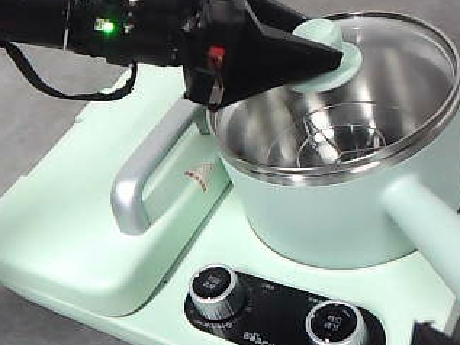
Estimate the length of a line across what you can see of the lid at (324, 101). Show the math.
True size ≈ 15.0 cm
Opposite edges: (216, 136), (458, 58)
Apparent size = sqrt((458 - 216)^2 + (136 - 58)^2) = 254 px
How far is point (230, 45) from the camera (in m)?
0.358
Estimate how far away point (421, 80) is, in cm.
41.1
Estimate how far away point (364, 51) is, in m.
0.431
